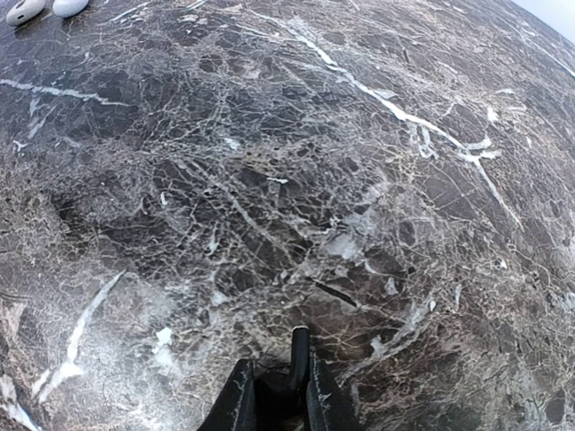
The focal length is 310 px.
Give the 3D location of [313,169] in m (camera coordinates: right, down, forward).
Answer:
(0.015, -0.021, 0.133)

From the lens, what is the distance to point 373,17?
0.647ft

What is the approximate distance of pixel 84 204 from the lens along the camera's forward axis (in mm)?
125

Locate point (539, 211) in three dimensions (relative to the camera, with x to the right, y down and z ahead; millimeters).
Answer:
(142, -3, 126)

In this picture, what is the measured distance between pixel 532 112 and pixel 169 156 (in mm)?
240

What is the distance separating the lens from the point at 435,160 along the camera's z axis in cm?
13.7

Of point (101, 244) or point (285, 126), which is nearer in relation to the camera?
point (101, 244)

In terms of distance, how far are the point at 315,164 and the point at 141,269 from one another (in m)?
0.086

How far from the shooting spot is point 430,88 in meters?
0.161

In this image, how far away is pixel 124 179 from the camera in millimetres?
131

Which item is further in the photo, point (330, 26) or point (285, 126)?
point (330, 26)

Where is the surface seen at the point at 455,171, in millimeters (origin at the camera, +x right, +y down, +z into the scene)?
(87, -22, 135)

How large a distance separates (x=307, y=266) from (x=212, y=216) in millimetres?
43

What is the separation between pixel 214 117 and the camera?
0.146 m

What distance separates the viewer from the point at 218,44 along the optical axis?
17.5 cm

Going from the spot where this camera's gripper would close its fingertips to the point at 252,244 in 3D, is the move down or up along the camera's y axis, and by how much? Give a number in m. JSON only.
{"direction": "up", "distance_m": 0.041}

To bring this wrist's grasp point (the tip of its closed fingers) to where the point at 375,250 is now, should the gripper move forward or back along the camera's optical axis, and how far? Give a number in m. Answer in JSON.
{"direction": "forward", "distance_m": 0.024}

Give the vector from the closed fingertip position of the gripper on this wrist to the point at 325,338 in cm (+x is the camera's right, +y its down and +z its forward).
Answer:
(1.6, -0.8, 0.9)

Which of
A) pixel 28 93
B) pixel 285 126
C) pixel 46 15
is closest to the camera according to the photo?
pixel 285 126

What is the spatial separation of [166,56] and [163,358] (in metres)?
0.174

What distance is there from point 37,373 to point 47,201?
0.273 ft

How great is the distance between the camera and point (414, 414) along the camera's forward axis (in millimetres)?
89

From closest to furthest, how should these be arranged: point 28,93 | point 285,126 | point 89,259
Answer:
1. point 89,259
2. point 285,126
3. point 28,93

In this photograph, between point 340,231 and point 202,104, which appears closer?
point 340,231

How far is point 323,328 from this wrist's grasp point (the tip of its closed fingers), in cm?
2.3

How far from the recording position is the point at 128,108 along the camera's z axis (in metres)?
0.151

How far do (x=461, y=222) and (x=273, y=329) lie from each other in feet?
0.309
